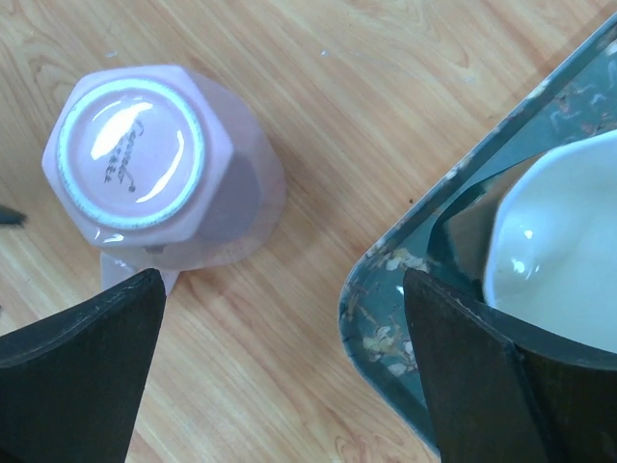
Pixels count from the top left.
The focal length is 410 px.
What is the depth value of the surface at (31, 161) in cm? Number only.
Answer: 23.5
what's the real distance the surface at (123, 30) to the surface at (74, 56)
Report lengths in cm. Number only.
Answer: 3.3
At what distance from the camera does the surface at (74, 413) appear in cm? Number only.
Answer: 5.9
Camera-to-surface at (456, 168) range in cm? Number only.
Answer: 22.3
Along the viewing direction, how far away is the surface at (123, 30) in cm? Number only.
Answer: 23.6
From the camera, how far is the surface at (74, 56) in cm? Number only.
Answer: 23.6
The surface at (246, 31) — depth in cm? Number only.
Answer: 23.5
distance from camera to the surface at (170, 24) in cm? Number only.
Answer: 23.5
